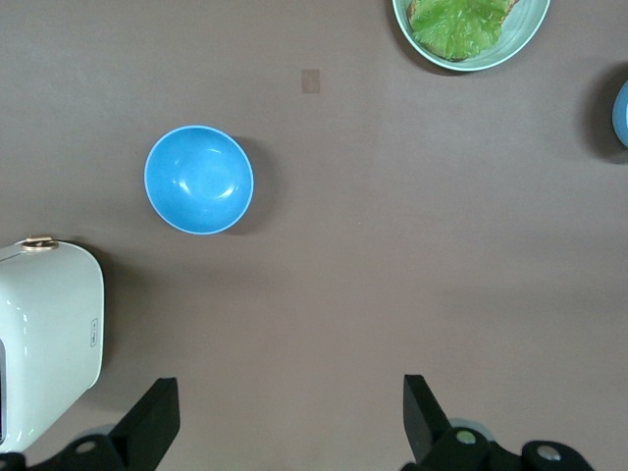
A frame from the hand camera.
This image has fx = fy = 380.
1. If a grasp were aimed at the exact centre of this view, on which side of the pale mint-green bowl @ (524, 20) would the gripper close, right or left?
Left.
2. Could the gripper sweep through the whole right half of the photo and hit the sky-blue bowl @ (197, 171)?
No.
